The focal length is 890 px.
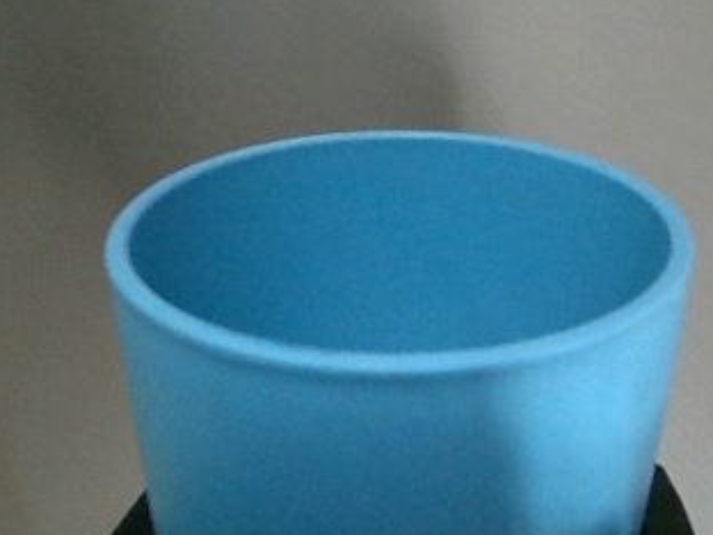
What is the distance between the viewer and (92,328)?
0.782ft

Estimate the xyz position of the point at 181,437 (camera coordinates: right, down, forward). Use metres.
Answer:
(-0.020, 0.020, 0.112)

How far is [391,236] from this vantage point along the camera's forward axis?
16.2 centimetres

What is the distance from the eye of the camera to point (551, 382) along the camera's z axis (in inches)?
3.94

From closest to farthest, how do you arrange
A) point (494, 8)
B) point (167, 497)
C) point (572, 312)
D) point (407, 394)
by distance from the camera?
point (407, 394) < point (167, 497) < point (572, 312) < point (494, 8)

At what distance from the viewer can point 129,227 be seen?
0.417 ft

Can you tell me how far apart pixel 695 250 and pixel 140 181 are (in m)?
0.146

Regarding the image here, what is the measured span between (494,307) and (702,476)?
11.1cm

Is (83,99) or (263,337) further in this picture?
(83,99)

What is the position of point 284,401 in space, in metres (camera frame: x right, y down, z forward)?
(-0.008, 0.014, 0.100)

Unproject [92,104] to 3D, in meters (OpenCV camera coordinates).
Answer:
(-0.066, -0.042, 0.230)

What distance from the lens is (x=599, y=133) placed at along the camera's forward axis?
0.725 ft

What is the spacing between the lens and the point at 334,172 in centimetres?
15.7

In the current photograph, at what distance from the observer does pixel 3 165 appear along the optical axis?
234 millimetres

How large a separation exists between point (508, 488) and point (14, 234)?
171 millimetres

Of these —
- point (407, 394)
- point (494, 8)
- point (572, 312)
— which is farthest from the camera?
point (494, 8)

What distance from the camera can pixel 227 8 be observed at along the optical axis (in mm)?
224

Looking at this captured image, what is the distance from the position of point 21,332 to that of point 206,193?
11.5 cm

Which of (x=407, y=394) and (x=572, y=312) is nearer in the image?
(x=407, y=394)

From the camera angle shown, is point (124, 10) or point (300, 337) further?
point (124, 10)

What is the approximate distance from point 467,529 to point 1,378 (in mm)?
171

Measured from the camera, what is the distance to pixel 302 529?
0.107 meters
